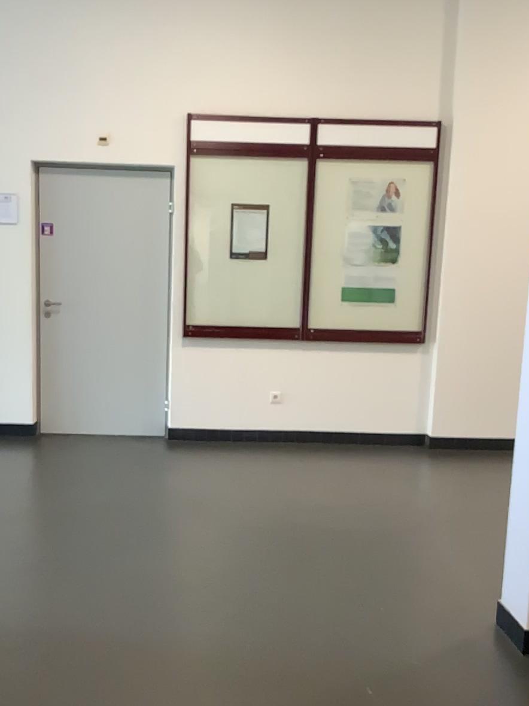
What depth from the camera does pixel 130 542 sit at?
460 cm

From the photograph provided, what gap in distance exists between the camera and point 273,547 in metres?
4.65

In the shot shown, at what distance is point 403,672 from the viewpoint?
11.0 ft

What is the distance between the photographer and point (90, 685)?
122 inches

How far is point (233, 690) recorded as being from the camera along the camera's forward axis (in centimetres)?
314

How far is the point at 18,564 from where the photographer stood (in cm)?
422

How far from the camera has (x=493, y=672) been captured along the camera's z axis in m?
3.39

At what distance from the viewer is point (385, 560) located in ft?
14.9
